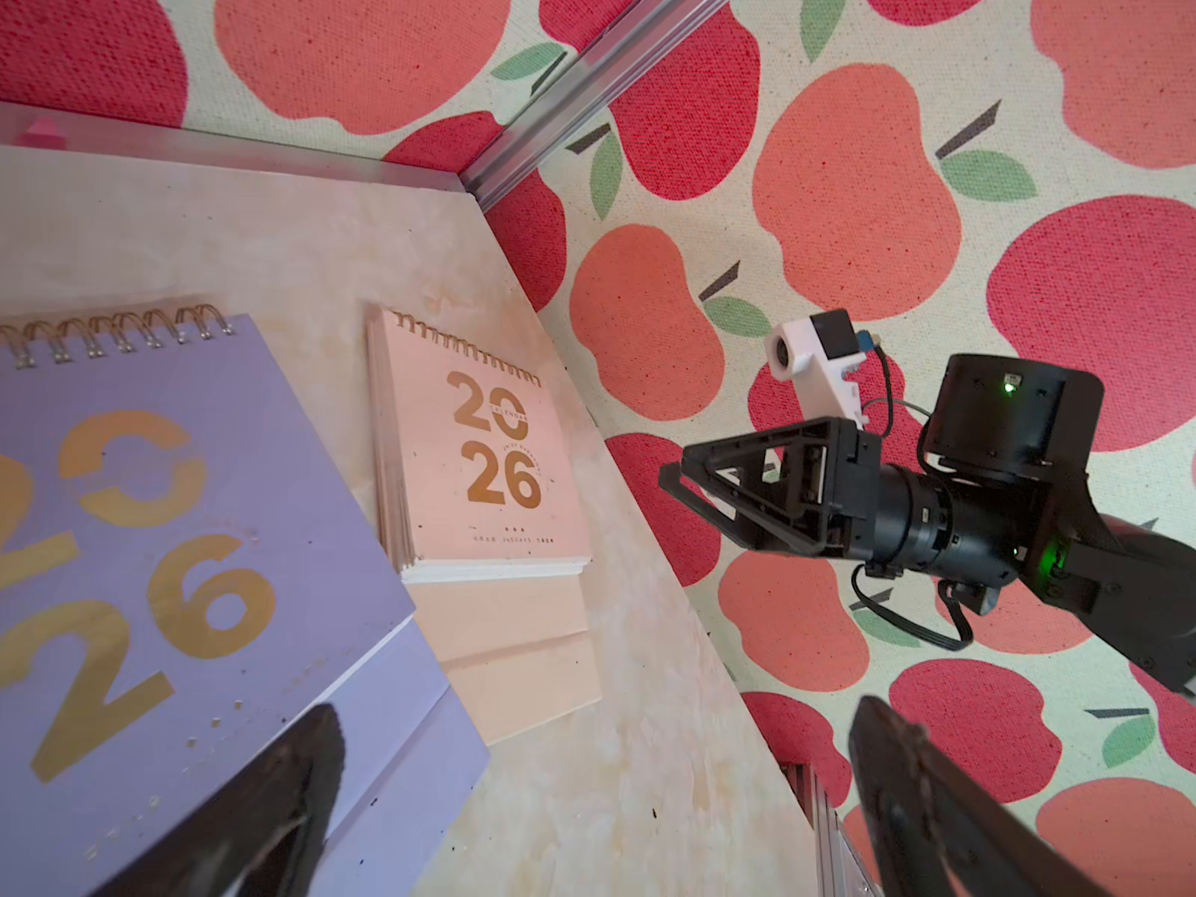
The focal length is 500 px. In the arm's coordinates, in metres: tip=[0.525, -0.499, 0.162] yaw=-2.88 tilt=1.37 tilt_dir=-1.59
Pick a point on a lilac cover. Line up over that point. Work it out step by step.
Lilac cover: pixel (142, 780)
Where the gripper would land: (230, 812)
Gap right in the picture: about -0.030 m
Gap up in the picture: about 0.003 m
Picture right, in the arm's axes = (cos(yaw), sin(yaw)) = (cos(-2.88), sin(-2.88)) = (-0.966, -0.259)
Picture up, in the arm's axes = (-sin(yaw), cos(yaw)) = (0.259, -0.966)
Move = gap right * picture right + gap up * picture up = -0.030 * (-0.966, -0.259) + 0.003 * (0.259, -0.966) = (0.030, 0.005) m
Goal = tip + move = (0.525, -0.499) + (0.030, 0.005) = (0.555, -0.494) m
Length of the move = sqrt(0.030^2 + 0.005^2) = 0.030 m
Lined up before the move (within 0.02 m)? 0.030 >= 0.02, so no
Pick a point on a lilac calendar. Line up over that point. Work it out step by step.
Lilac calendar: pixel (142, 587)
Where the gripper would land: (230, 812)
Gap right in the picture: about -0.054 m
Gap up in the picture: about 0.045 m
Picture right, in the arm's axes = (cos(yaw), sin(yaw)) = (cos(-2.88), sin(-2.88)) = (-0.966, -0.259)
Picture up, in the arm's axes = (-sin(yaw), cos(yaw)) = (0.259, -0.966)
Move = gap right * picture right + gap up * picture up = -0.054 * (-0.966, -0.259) + 0.045 * (0.259, -0.966) = (0.064, -0.029) m
Goal = tip + move = (0.525, -0.499) + (0.064, -0.029) = (0.589, -0.528) m
Length of the move = sqrt(0.064^2 + (-0.029)^2) = 0.070 m
Lined up before the move (within 0.02 m)? 0.070 >= 0.02, so no
